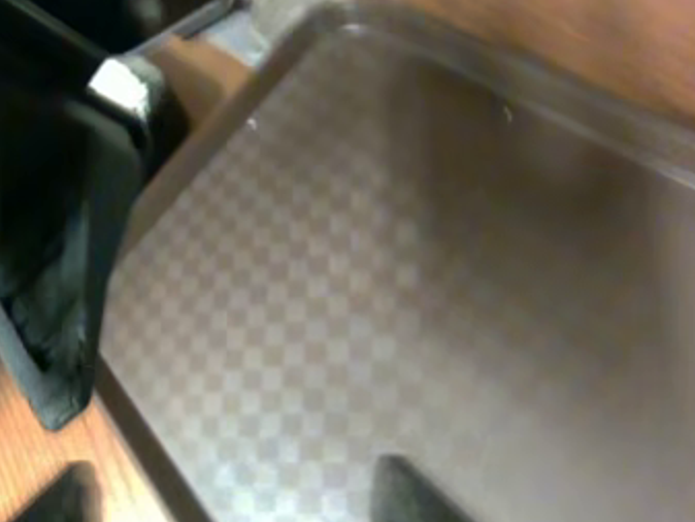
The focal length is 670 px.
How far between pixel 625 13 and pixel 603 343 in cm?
17.6

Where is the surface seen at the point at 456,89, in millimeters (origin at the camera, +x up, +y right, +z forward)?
(95, 58, 390)

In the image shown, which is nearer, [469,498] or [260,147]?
[469,498]

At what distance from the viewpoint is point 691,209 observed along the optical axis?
12.56 inches

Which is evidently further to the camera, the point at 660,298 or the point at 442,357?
the point at 442,357

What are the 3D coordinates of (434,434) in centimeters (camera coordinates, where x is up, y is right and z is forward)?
(-7.9, 3.8, 31.7)

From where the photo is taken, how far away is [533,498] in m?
0.29

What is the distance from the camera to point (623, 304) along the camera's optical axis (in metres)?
0.31

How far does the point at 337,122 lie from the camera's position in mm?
413

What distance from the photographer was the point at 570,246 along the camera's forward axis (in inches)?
13.04

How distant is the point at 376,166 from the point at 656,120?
0.443ft

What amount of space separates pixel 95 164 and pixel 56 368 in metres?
0.06

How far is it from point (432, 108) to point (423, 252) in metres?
0.09

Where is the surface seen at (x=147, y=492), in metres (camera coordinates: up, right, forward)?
(-0.131, -0.112, 0.363)

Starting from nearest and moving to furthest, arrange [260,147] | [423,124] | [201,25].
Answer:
1. [201,25]
2. [423,124]
3. [260,147]

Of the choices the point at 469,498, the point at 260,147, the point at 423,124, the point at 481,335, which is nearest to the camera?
the point at 469,498

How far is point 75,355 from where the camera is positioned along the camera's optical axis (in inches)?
5.96

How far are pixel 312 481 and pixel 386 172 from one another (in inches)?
6.75

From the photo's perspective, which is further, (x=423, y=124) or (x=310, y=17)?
(x=310, y=17)

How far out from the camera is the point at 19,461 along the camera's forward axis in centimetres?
40.6

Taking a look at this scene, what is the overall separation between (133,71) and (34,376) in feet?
1.27

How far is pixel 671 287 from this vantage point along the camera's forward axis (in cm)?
30.9

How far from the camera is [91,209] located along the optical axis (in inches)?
6.51
